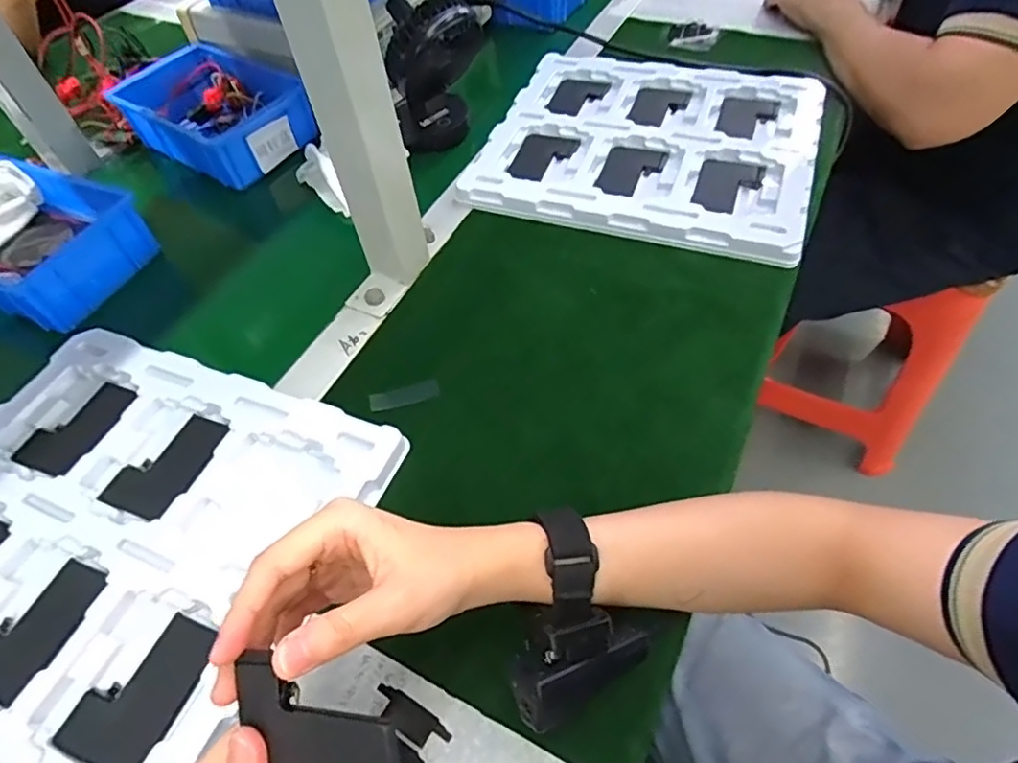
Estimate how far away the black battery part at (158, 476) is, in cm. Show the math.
Edge pixels: (121, 510), (211, 420)
Real size: about 9.0 cm
Apparent size = sqrt((211 - 121)^2 + (510 - 420)^2) = 127 px
Focal length: about 580 px
Depth = focal length * real size / apparent size = 580 * 9.0 / 127 = 41.1 cm
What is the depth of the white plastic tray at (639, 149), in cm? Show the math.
Edge pixels: (458, 176), (805, 241)
Real size: about 35.2 cm
Apparent size = sqrt((805 - 458)^2 + (241 - 176)^2) = 353 px
Depth = focal length * real size / apparent size = 580 * 35.2 / 353 = 57.8 cm
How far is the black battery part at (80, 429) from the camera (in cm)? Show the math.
Edge pixels: (32, 469), (122, 387)
Real size: about 9.2 cm
Apparent size = sqrt((122 - 32)^2 + (469 - 387)^2) = 122 px
Depth = focal length * real size / apparent size = 580 * 9.2 / 122 = 43.7 cm
